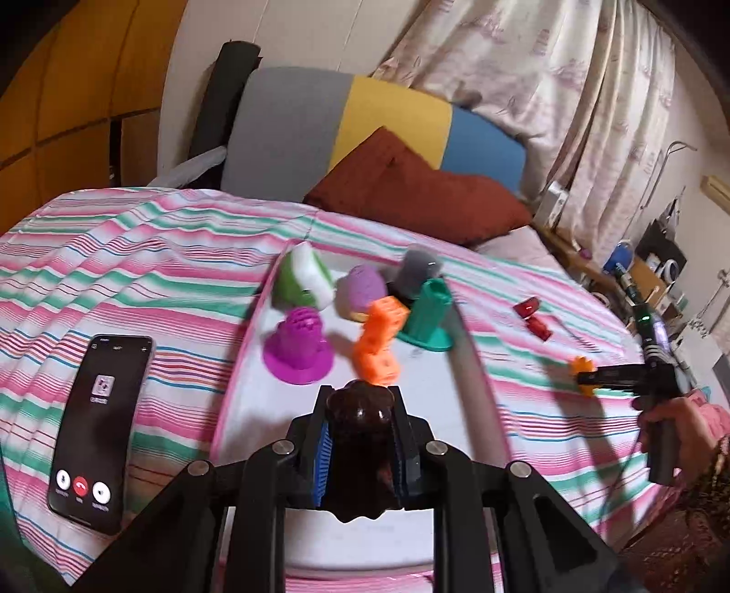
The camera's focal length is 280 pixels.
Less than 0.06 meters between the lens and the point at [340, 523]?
nope
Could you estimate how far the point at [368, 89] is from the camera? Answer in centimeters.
~71.2 centimeters
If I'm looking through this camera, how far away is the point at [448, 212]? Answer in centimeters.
~54.0 centimeters
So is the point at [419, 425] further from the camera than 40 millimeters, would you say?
yep
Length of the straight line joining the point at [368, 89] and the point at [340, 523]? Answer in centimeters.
~106.6 centimeters
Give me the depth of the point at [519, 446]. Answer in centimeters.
~19.6 centimeters
